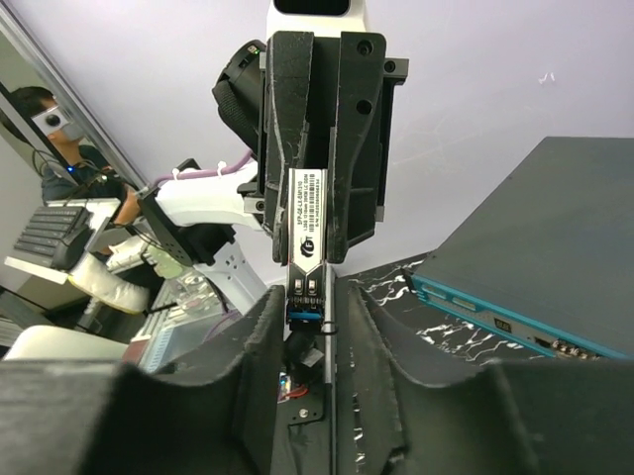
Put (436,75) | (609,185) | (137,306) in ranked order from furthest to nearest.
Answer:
(137,306), (436,75), (609,185)

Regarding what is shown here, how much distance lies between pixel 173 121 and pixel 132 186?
0.19 m

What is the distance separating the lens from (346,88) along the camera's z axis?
0.586ft

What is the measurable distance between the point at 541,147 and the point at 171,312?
3.277 feet

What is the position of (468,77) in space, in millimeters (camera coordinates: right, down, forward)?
(271, -303, 711)

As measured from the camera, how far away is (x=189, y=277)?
1022 millimetres

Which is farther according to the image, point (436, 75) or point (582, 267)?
point (436, 75)

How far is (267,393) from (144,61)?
2.618 feet

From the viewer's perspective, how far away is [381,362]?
7.6cm

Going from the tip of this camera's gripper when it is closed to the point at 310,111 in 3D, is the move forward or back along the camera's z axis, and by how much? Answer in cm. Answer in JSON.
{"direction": "forward", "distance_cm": 5.1}

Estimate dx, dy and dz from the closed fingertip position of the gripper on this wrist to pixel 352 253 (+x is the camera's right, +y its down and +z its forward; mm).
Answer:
(79, 11, 815)

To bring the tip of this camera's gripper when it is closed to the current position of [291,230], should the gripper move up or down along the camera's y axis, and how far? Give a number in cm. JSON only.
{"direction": "up", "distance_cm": 2.3}

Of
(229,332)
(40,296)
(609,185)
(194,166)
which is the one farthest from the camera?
(40,296)

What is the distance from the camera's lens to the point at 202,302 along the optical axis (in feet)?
3.42

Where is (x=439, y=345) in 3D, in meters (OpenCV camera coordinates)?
(0.213, 0.187, 0.695)

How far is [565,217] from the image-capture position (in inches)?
15.27

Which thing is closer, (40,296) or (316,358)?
(316,358)

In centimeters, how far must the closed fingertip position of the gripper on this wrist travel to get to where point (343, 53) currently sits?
11.5

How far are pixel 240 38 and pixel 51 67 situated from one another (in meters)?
0.37

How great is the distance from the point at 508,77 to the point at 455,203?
0.27 m

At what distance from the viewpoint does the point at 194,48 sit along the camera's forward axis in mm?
705

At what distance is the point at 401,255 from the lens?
0.96 meters

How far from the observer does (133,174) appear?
853 mm

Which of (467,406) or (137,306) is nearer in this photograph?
(467,406)

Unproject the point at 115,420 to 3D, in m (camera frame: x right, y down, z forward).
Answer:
(-0.017, 0.015, 0.032)

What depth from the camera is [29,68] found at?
0.75 metres

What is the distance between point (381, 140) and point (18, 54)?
0.87 meters
